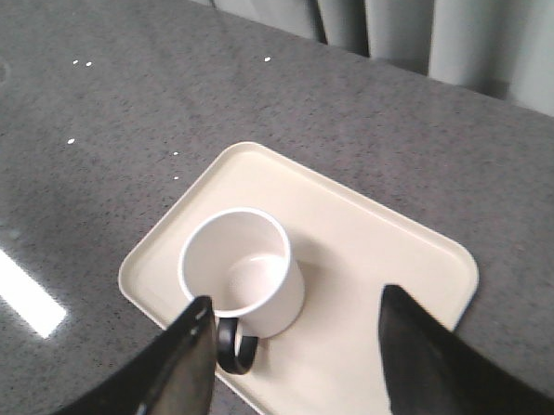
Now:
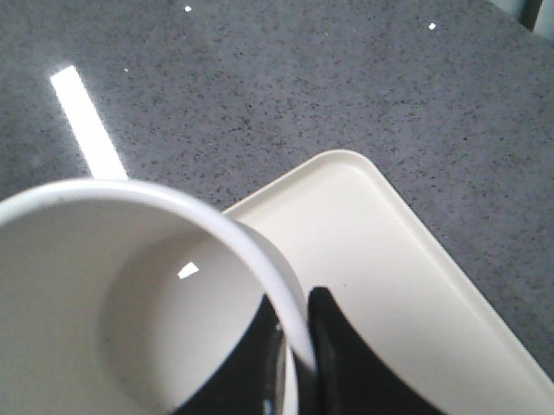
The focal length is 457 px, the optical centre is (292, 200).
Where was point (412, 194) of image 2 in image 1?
[291, 154]
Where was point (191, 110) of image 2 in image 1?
[122, 159]
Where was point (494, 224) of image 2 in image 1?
[344, 152]
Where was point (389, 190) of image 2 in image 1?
[276, 155]
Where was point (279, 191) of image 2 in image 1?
[205, 184]
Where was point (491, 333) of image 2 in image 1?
[362, 207]
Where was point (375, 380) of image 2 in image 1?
on the gripper
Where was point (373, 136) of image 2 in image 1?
[255, 132]
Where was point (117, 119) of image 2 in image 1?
[66, 185]
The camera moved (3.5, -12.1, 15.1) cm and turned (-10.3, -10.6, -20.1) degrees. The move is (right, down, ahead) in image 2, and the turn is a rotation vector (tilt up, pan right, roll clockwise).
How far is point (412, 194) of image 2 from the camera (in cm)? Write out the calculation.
Same point in image 1: (291, 154)
Lens distortion: small
Without the rotation = (291, 154) rotated by (10.3, 10.6, 20.1) degrees = (408, 86)
Parallax in y = 86 − 194 = -108 px
Pixels from centre = 86 − 200 = -114 px
Depth = (focal length × move down − pixels from centre × move ahead) ÷ parallax = (457 × (-12.1) − (-114) × 15.1) ÷ (-108) = (-5529.7 − (-1721.4)) ÷ (-108) = -3808.3 ÷ (-108) = 35.3 cm
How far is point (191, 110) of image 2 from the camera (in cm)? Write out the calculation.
Same point in image 1: (122, 159)
Lens distortion: small
Without the rotation = (122, 159) rotated by (10.3, 10.6, 20.1) degrees = (245, 37)
Parallax in y = 37 − 110 = -73 px
Pixels from centre = 37 − 200 = -163 px
Depth = (focal length × move down − pixels from centre × move ahead) ÷ parallax = (457 × (-12.1) − (-163) × 15.1) ÷ (-73) = (-5529.7 − (-2461.3)) ÷ (-73) = -3068.4 ÷ (-73) = 42.0 cm
